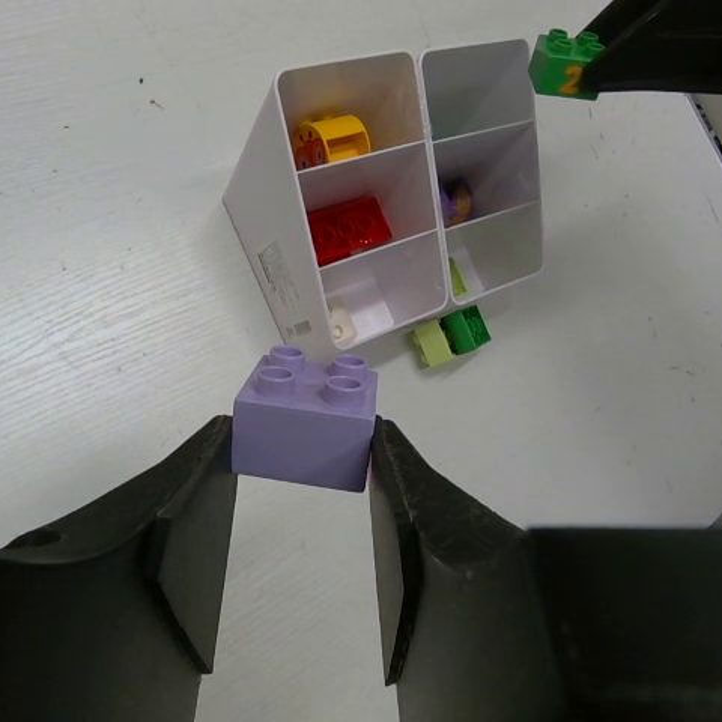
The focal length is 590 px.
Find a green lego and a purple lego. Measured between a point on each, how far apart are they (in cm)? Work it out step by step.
Green lego: at (557, 63), depth ≈ 29.1 cm
Purple lego: at (303, 424), depth ≈ 13.2 cm
Difference in the image plane ≈ 20.4 cm
Depth difference = 29.1 - 13.2 = 15.9 cm
Straight-line distance = √(difference in the image plane² + depth difference²) = √(20.4² + 15.9²) = 25.9 cm
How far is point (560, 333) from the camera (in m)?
0.528
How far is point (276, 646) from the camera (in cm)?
38.1
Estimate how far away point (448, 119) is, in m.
0.462
